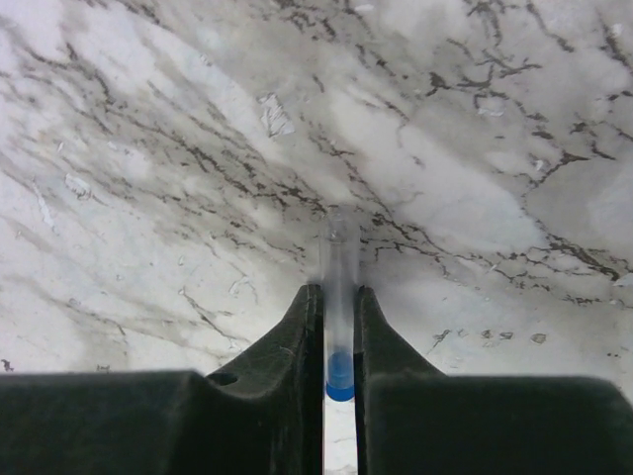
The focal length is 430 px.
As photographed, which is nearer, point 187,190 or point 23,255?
point 187,190

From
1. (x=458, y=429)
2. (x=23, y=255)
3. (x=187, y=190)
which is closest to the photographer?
(x=458, y=429)

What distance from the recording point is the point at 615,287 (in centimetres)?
13.2

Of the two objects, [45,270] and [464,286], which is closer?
[464,286]

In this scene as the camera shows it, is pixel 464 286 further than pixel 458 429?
Yes

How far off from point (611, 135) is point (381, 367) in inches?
3.35

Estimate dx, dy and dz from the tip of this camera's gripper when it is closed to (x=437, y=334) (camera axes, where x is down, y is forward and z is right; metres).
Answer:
(0.017, 0.008, 0.036)

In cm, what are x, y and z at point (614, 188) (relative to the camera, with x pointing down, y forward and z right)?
(-1.4, 11.1, 8.3)

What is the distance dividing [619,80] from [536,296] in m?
0.072

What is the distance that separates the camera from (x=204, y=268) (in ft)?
0.501

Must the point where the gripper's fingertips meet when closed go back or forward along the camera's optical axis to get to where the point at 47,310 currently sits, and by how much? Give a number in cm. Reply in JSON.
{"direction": "forward", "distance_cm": 3.0}

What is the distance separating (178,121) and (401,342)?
0.272ft

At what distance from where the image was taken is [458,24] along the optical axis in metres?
0.095

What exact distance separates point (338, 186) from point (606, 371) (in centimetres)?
13.0

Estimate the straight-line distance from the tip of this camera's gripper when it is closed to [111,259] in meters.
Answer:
0.082

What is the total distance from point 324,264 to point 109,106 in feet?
0.252

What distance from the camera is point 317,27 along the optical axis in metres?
0.100

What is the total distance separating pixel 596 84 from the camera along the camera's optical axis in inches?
3.81

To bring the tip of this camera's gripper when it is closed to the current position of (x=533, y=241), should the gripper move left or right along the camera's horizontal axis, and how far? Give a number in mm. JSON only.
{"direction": "right", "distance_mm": 57}

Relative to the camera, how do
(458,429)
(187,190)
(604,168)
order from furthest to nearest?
1. (187,190)
2. (604,168)
3. (458,429)

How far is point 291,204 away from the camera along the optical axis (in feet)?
0.430

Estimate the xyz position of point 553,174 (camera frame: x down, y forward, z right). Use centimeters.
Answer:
(-1.7, 11.2, 6.5)

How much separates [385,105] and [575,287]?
0.290 feet

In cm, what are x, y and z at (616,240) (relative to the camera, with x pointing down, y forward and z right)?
(0.1, 12.1, 9.1)

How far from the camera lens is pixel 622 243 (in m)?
0.121

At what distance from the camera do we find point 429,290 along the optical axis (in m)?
0.144

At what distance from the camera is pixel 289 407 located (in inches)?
2.47
